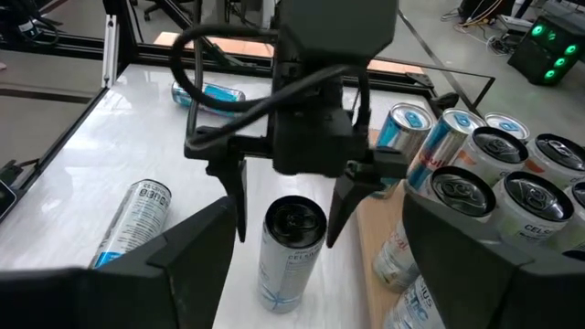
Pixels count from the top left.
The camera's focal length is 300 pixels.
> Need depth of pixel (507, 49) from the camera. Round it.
Pixel (507, 49) sits about 367 centimetres away.
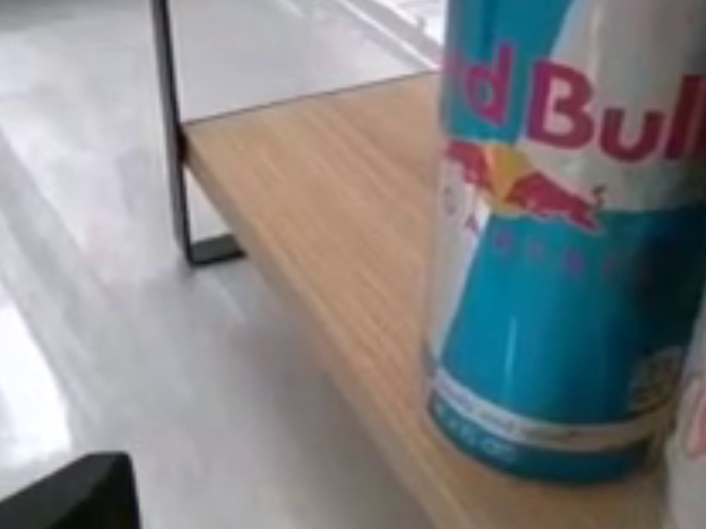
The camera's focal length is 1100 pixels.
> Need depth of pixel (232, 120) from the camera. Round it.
Pixel (232, 120) sits about 31 centimetres away.
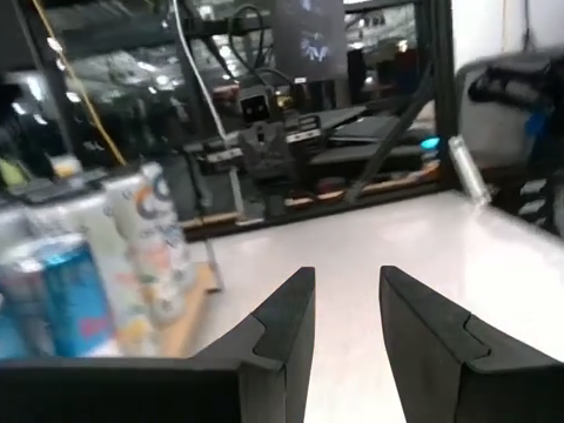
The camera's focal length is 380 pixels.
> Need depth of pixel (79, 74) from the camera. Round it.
Pixel (79, 74) sits about 328 centimetres away.
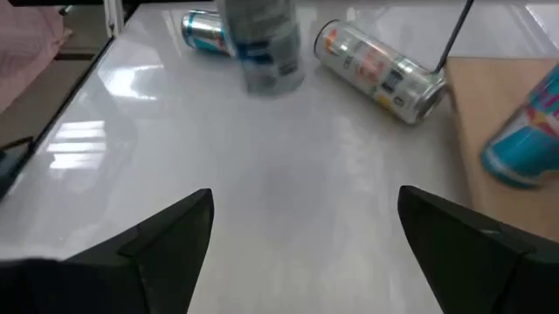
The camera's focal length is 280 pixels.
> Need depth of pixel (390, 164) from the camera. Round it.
Pixel (390, 164) sits about 29 centimetres away.
